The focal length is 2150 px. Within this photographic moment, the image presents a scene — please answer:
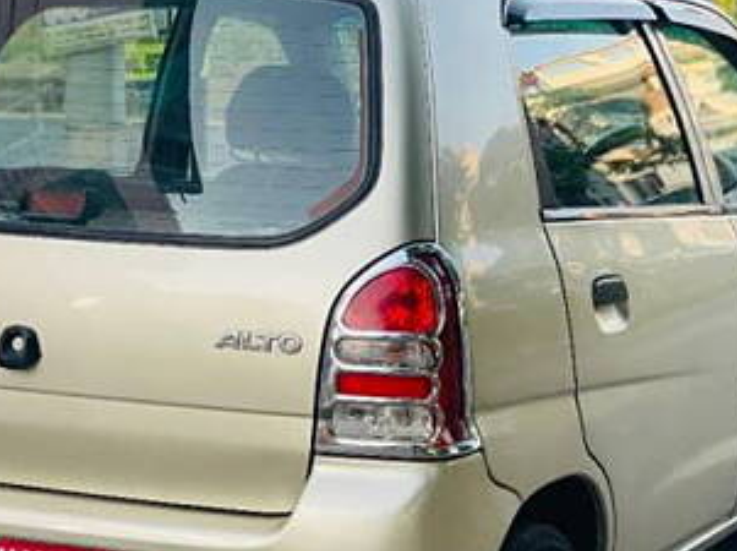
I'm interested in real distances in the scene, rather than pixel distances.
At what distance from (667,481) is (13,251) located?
1.53m

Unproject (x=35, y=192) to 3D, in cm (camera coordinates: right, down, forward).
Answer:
(-62, -15, 397)

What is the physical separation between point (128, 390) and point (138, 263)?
225 mm

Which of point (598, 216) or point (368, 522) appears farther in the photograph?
point (598, 216)

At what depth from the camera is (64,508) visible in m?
3.82

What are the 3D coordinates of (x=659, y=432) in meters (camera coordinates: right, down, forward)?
(0.61, 0.33, 4.51)

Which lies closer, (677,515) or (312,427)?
(312,427)

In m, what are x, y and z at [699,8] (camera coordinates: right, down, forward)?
(0.81, -0.65, 5.30)

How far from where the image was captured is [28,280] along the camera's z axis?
3.86 m

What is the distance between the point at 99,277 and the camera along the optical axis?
150 inches

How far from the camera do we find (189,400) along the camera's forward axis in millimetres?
3719

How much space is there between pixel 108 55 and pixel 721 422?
1642mm

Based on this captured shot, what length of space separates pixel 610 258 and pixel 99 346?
3.68 ft

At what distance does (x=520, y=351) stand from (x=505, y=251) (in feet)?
0.61

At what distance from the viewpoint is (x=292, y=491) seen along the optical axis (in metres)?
3.68

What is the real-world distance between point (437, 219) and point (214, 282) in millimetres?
406

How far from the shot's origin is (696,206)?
4845 mm

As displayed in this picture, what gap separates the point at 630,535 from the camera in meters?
4.43

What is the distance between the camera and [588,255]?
425cm

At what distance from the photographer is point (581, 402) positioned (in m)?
4.14

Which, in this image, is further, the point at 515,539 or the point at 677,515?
the point at 677,515
